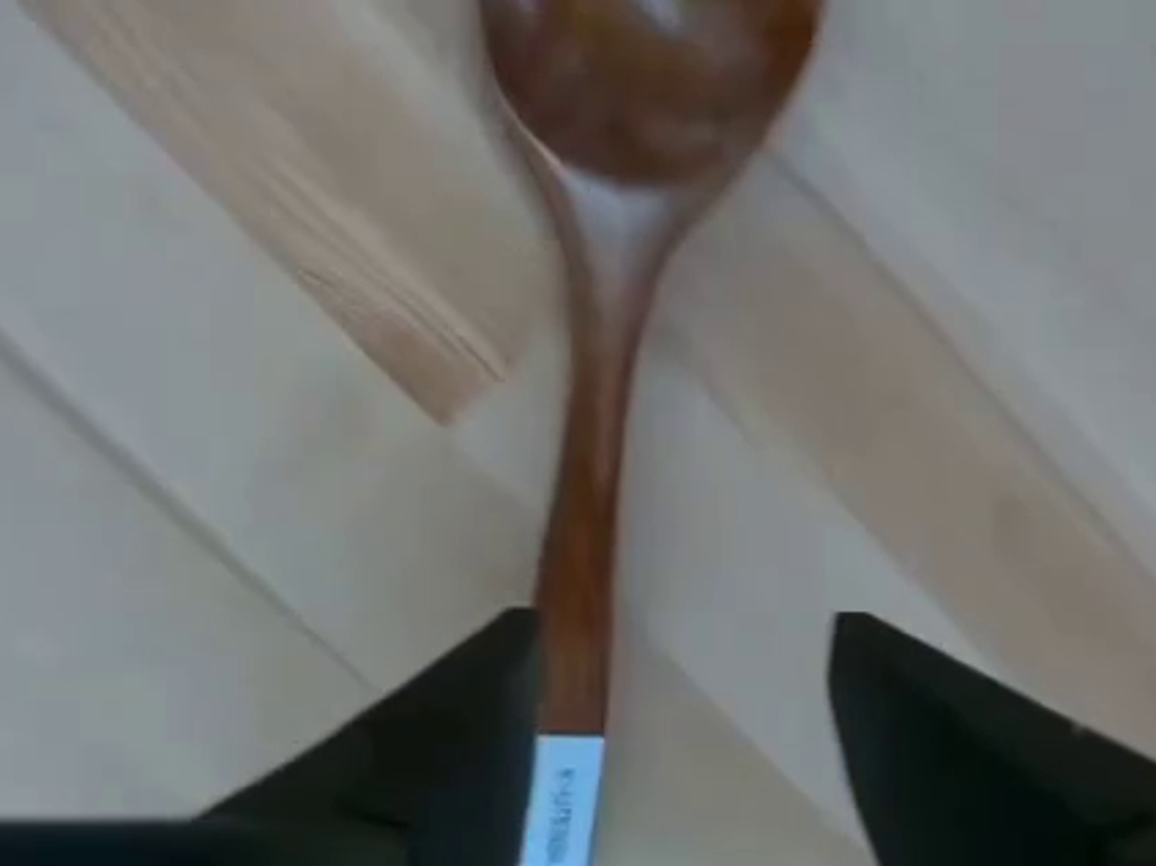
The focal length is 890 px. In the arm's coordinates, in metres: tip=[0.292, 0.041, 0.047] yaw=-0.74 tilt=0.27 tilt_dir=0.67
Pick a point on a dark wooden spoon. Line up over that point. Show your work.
Dark wooden spoon: pixel (649, 83)
Where the gripper would land: (649, 565)
Error right in the image ≈ -0.002 m
Error up in the image ≈ 0.079 m
Image right, in the arm's axes = (cos(yaw), sin(yaw)) = (cos(-0.74), sin(-0.74)) = (0.738, -0.674)
Image up, in the arm's axes = (-sin(yaw), cos(yaw)) = (0.674, 0.738)
Move = error right × image right + error up × image up = -0.002 × (0.738, -0.674) + 0.079 × (0.674, 0.738) = (0.052, 0.060) m
Target = tip + move = (0.292, 0.041) + (0.052, 0.060) = (0.344, 0.101) m
Length of the move = √(0.052² + 0.060²) = 0.079 m
Lined up already (within 0.02 m)? 0.079 ≥ 0.02, so no
